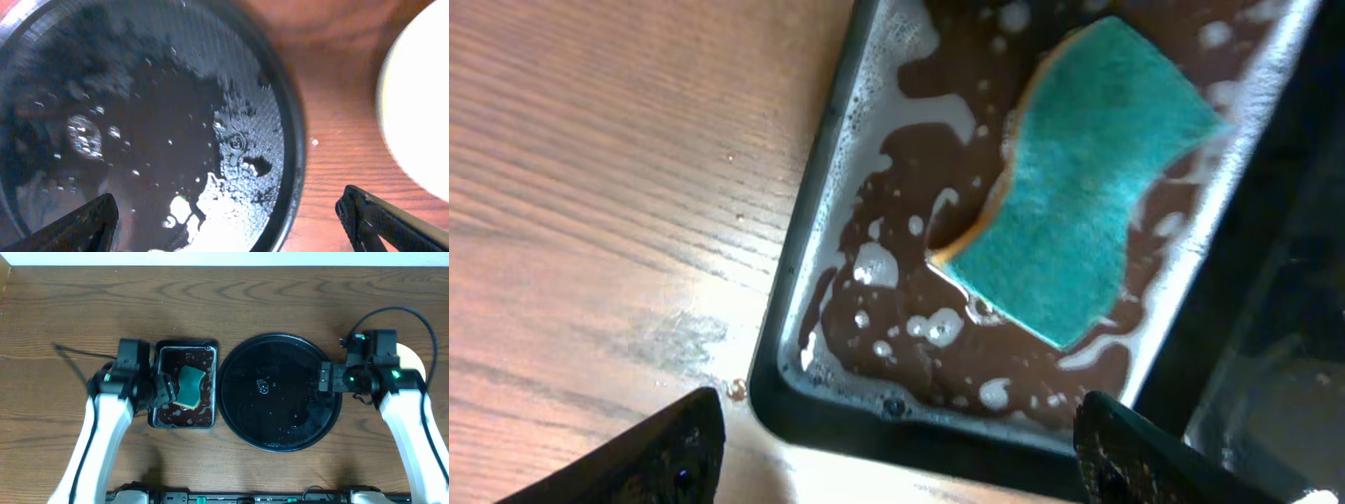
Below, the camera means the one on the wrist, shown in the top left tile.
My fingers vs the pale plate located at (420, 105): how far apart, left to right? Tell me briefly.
Estimate: 0.181 meters to the right.
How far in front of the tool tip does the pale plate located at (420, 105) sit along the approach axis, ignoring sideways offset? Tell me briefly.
Around 0.124 meters to go.
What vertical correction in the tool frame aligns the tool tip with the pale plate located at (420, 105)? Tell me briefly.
Approximately 0.002 meters up.
